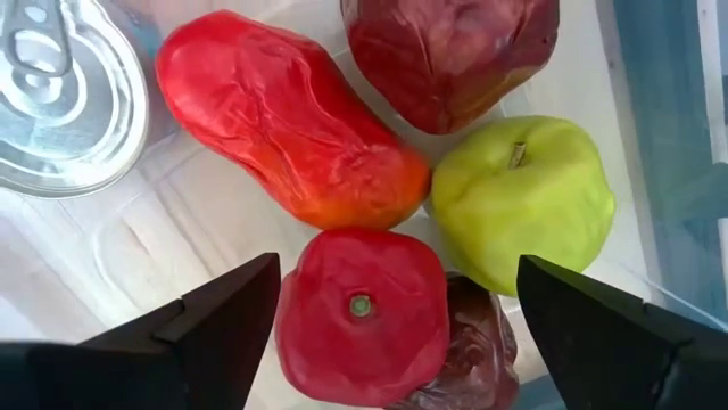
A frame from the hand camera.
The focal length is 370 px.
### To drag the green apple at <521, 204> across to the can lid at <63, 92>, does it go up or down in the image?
Up

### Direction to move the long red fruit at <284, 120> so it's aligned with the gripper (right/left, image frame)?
Right

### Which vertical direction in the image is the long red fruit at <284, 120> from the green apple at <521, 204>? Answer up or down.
Up

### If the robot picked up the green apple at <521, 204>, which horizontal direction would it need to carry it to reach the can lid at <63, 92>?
Left

